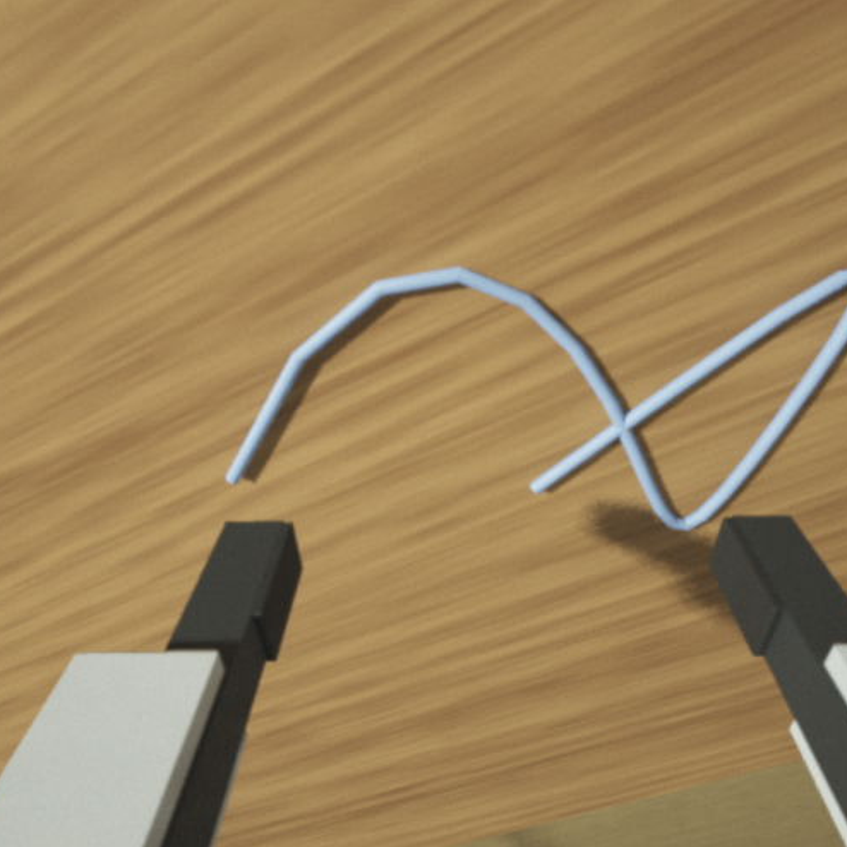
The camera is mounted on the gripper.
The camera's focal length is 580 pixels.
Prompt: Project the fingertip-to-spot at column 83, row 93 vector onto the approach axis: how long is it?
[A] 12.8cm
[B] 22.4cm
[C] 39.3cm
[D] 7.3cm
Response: [D]

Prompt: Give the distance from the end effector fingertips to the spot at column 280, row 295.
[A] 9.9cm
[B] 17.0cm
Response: [A]

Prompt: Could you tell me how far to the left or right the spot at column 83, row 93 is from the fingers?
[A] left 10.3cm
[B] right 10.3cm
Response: [A]

